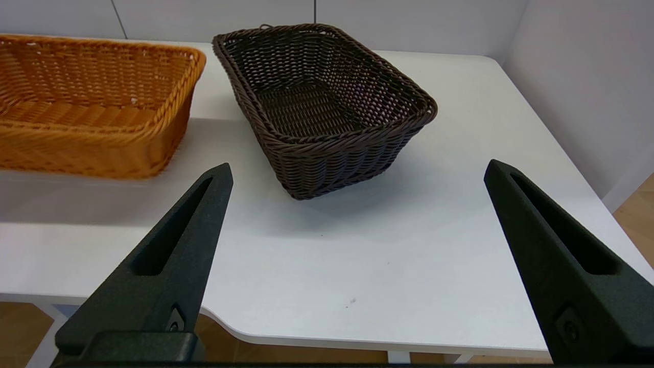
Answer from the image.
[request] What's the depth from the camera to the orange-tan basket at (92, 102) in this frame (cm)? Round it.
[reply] 51 cm.
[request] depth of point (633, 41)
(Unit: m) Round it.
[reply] 0.41 m.
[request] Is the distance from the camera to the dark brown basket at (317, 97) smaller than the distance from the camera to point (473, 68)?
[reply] Yes.
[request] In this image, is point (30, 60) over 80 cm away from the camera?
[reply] No.
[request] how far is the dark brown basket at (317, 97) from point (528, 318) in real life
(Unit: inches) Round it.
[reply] 16 in.
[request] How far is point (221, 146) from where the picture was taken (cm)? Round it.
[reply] 47 cm.
